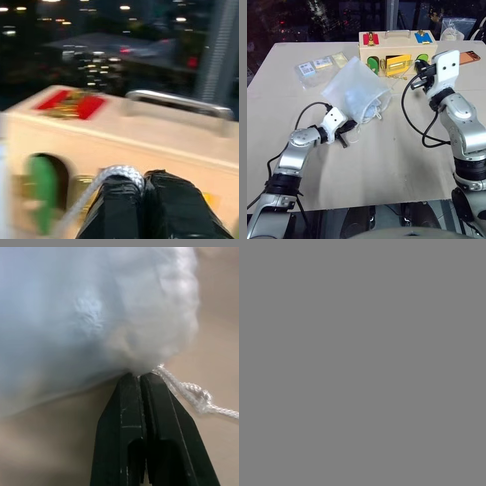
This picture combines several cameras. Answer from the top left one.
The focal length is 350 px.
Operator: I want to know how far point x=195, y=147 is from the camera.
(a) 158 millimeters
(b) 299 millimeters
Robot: (b)
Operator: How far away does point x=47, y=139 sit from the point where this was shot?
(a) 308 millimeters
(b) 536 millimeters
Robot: (a)
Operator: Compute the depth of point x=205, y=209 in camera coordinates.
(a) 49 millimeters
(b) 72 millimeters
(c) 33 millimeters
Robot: (b)
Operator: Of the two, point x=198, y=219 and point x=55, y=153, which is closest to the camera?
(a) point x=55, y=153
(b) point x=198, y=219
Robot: (b)
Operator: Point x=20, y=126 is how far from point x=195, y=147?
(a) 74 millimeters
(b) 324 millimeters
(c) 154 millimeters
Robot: (c)
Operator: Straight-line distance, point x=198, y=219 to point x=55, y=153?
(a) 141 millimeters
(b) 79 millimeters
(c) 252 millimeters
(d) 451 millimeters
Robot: (c)
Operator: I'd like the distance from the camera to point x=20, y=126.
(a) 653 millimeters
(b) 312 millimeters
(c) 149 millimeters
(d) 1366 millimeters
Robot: (b)
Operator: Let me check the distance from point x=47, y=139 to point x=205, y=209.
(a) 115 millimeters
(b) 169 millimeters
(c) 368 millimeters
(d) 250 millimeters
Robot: (d)
